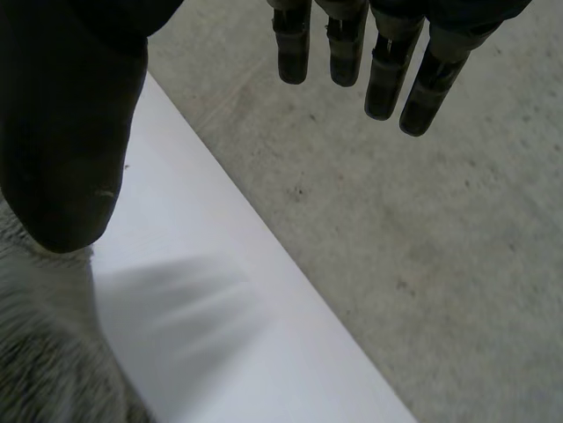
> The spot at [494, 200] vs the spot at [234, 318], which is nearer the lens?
The spot at [234, 318].
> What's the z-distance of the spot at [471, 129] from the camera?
The depth is 46.8 cm.
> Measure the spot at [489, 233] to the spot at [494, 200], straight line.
Roughly 4.5 cm in a straight line.
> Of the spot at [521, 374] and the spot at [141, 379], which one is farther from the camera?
The spot at [521, 374] is further.
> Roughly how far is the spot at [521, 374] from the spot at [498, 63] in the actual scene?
Roughly 40.9 cm in a straight line.
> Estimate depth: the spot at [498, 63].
45.8 cm from the camera.
